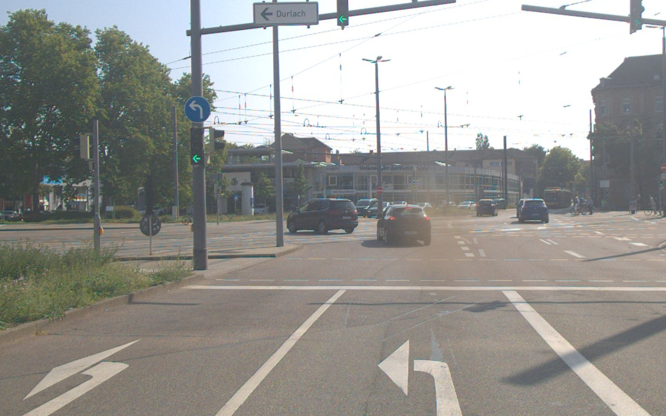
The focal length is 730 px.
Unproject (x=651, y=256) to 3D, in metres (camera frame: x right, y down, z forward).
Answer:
(9.56, 1.39, 21.44)

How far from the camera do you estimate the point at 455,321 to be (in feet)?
30.8

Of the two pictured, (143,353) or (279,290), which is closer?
(143,353)

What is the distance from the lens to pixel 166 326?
9.15 meters

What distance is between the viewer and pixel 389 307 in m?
10.8

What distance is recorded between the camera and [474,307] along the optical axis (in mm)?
10765

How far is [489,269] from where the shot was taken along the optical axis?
16989 millimetres

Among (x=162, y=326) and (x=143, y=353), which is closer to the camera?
(x=143, y=353)

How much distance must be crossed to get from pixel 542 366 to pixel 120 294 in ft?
22.6

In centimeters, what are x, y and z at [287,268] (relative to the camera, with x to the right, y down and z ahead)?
(-108, 137, 1734)

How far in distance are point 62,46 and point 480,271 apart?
60.1 meters

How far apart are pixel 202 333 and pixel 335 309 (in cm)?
256

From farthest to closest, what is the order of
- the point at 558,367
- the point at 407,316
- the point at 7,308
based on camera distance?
the point at 407,316, the point at 7,308, the point at 558,367

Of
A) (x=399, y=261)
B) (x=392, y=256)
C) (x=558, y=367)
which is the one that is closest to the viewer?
(x=558, y=367)

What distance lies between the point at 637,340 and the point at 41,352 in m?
6.54

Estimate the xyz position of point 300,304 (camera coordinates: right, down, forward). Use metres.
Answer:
(-0.50, 1.39, 11.01)

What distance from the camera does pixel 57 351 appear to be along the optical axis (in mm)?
7513

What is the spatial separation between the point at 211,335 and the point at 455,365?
299 cm

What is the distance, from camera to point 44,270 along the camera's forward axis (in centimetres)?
1290

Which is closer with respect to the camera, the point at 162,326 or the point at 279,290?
the point at 162,326

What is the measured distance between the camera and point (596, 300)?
37.9 ft

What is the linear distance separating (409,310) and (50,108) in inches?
2755

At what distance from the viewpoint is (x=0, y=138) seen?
7014cm
